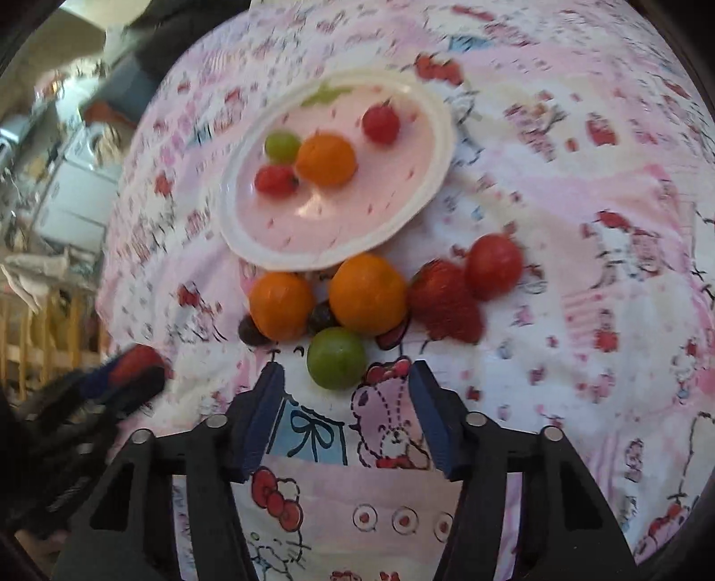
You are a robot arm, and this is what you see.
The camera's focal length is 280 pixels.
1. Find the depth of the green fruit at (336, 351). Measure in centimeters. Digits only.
13.3
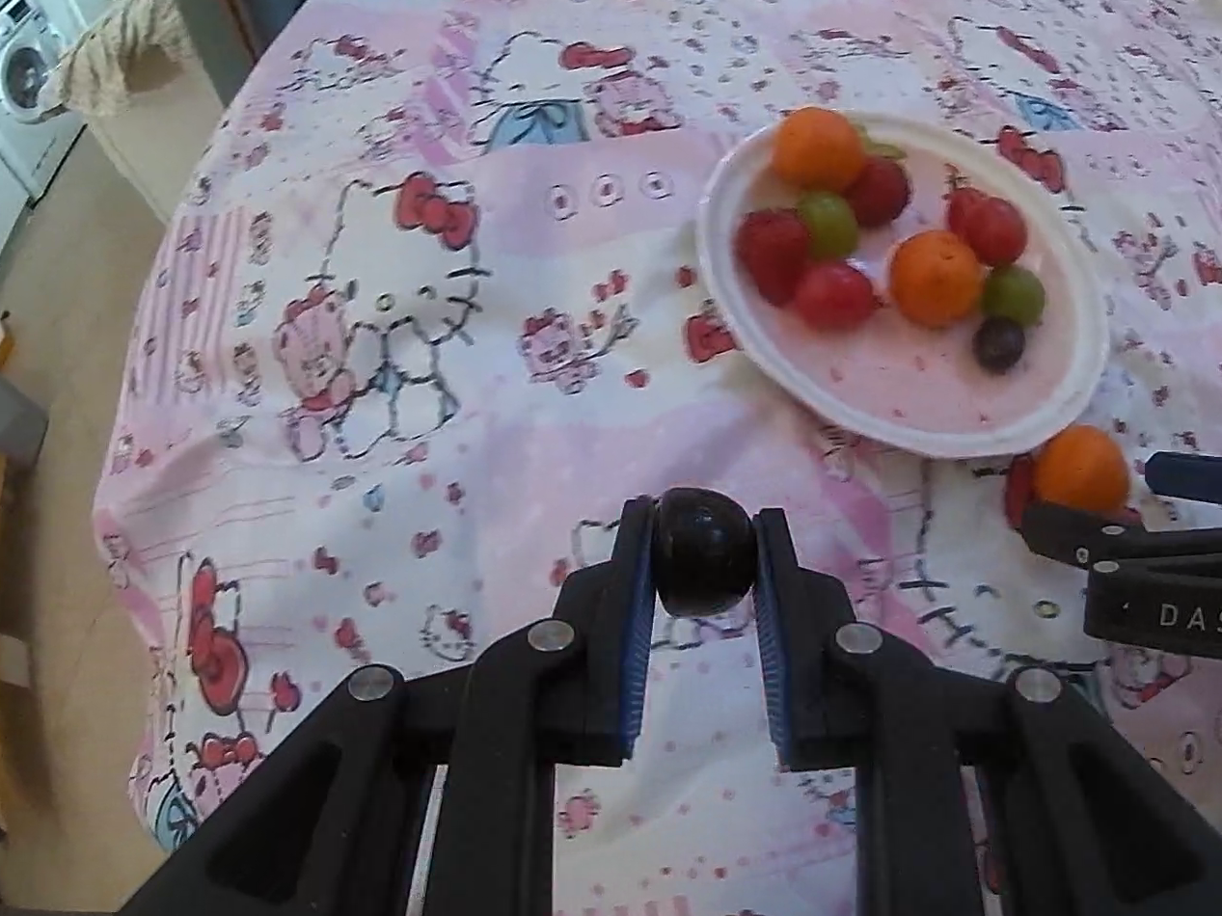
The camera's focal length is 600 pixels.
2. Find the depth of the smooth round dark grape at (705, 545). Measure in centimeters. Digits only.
10.4
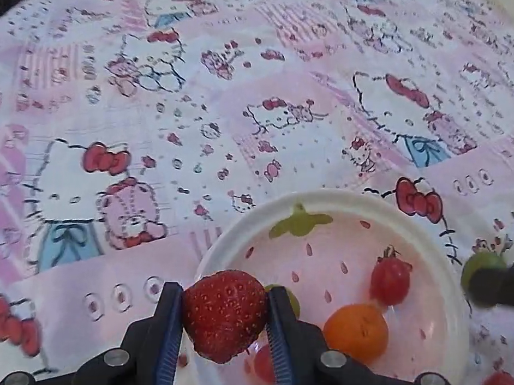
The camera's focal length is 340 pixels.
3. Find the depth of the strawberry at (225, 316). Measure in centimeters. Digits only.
10.1
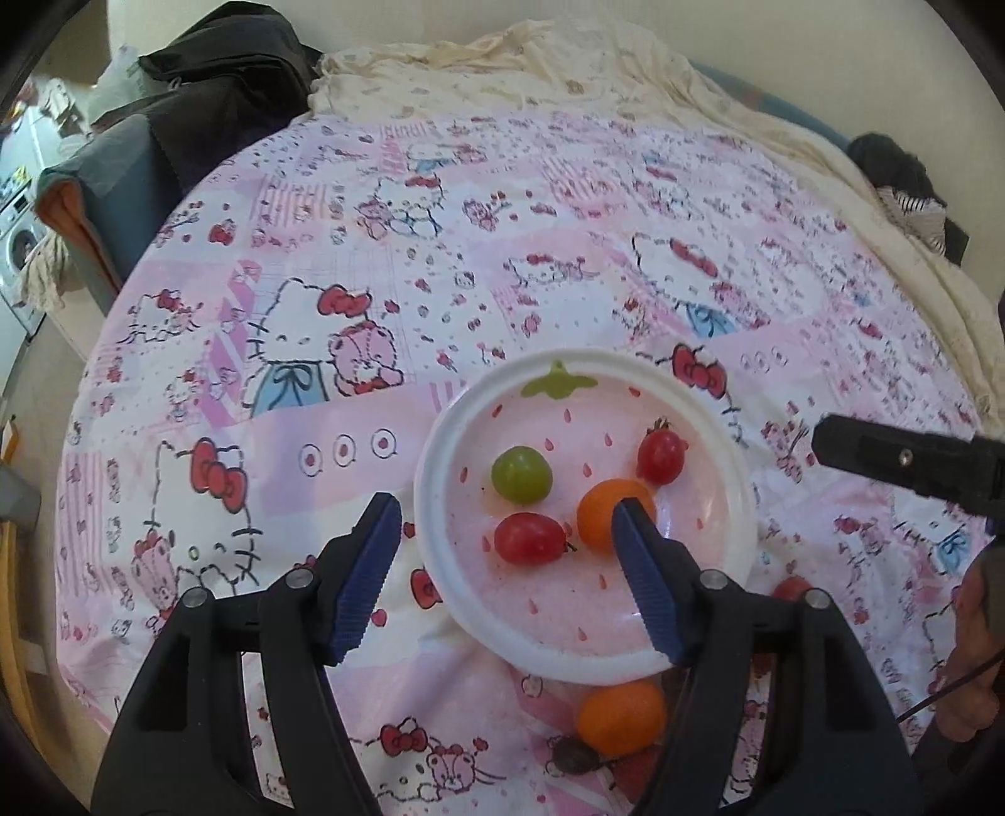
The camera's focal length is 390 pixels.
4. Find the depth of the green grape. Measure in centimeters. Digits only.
19.8
